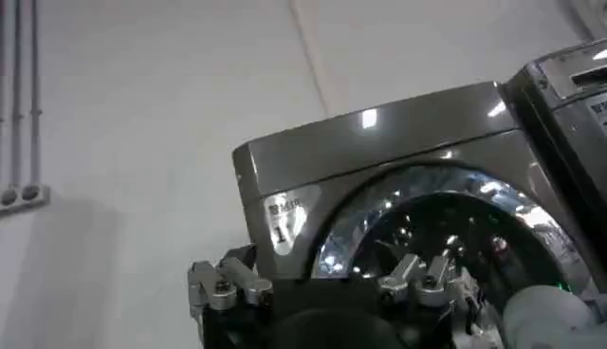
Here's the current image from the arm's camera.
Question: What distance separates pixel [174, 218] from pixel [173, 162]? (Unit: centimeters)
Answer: 26 cm

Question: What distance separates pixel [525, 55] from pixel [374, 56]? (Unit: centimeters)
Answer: 84 cm

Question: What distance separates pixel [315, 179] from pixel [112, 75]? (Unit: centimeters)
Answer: 142 cm

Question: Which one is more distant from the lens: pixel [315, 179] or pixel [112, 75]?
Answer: pixel [112, 75]

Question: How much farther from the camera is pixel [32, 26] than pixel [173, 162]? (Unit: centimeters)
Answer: 23 cm

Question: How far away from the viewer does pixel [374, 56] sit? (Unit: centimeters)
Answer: 165 cm

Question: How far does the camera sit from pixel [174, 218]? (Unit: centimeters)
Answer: 131 cm

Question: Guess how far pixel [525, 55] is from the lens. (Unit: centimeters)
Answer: 169 cm

